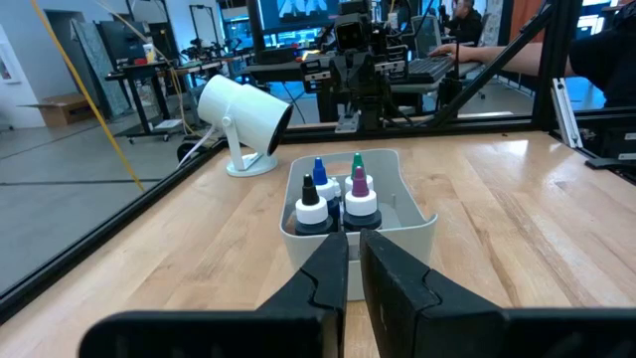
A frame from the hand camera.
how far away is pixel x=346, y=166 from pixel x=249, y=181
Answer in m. 0.229 metres
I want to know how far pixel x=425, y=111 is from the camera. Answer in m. 0.897 metres
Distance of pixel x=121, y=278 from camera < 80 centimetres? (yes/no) Yes
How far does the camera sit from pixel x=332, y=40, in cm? 60.8 centimetres
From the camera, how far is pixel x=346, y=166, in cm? 45.2 centimetres
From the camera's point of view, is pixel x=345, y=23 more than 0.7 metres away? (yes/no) No
